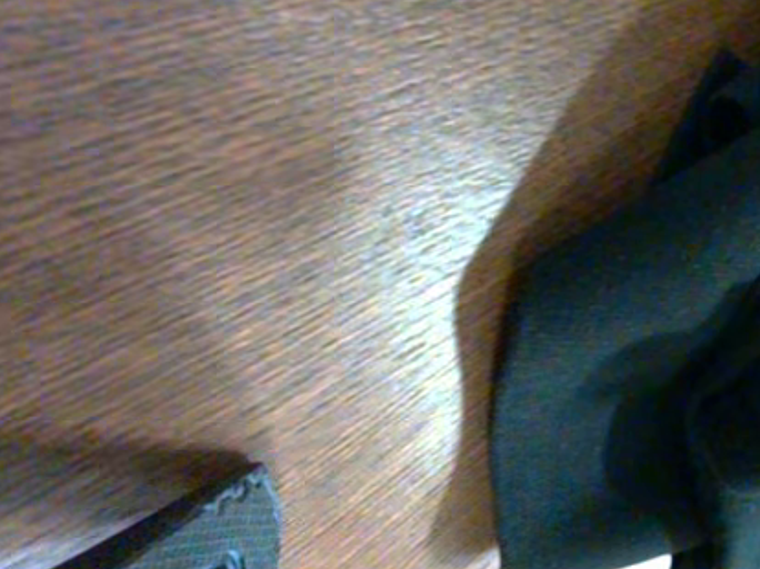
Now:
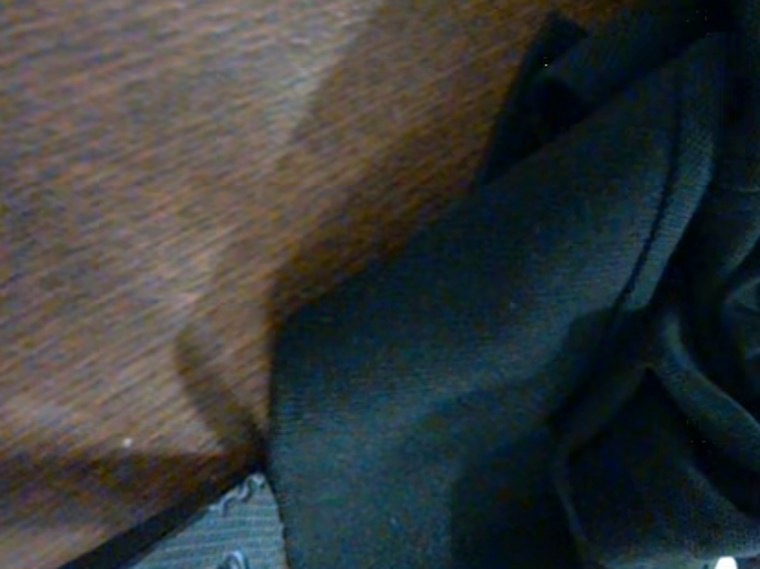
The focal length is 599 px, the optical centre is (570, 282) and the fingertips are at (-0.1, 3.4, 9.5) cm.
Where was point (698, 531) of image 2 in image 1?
out of view
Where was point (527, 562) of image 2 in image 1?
[656, 491]
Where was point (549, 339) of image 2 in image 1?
[711, 300]
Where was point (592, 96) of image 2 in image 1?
[758, 112]
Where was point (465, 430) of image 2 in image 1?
[633, 368]
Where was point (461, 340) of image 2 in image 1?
[653, 290]
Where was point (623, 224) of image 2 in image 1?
out of view
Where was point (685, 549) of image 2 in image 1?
out of view
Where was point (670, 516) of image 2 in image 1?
out of view
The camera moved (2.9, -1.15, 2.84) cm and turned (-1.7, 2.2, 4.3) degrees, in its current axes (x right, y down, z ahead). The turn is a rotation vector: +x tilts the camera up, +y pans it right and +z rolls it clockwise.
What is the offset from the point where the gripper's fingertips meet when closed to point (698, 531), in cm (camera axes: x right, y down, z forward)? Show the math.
Same point in image 1: out of view, so can't triangulate
Depth by eye ≈ 10.7 cm
Right of the camera = (x − centre x) × depth ÷ focal length = (698 − 570) × 10.7 ÷ 599 = 2.3 cm
Down from the camera = (y − centre y) × depth ÷ focal length = (531 − 282) × 10.7 ÷ 599 = 4.4 cm
From the fingertips = (right, down, depth) − fingertips = (2.3, 4.4, 10.7) − (-0.1, 3.4, 9.5) = (2.4, 1.0, 1.2) cm
Between the fingers? maybe
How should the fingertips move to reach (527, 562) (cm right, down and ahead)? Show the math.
Same point in image 1: (656, 491)
Lens distortion: small
Without the rotation = (656, 491) rotated by (1.7, -2.2, -4.3) degrees = (646, 464)
Disparity in x = 646 − 527 = 119 px
Pixels from centre = 646 − 570 = 76 px
Depth = (focal length × move right − pixels from centre × move ahead) ÷ disparity = (599 × 2.9 − 76 × 2.84) ÷ 119 = (1737.1 − 215.84) ÷ 119 = 1521.26 ÷ 119 = 12.8 cm
Right of the camera = (x − centre x) × depth ÷ focal length = (527 − 570) × 12.8 ÷ 599 = -0.9 cm
Down from the camera = (y − centre y) × depth ÷ focal length = (562 − 282) × 12.8 ÷ 599 = 6.0 cm
From the fingertips = (right, down, depth) − fingertips = (-0.9, 6.0, 12.8) − (-0.1, 3.4, 9.5) = (-0.8, 2.6, 3.3) cm
Between the fingers? no
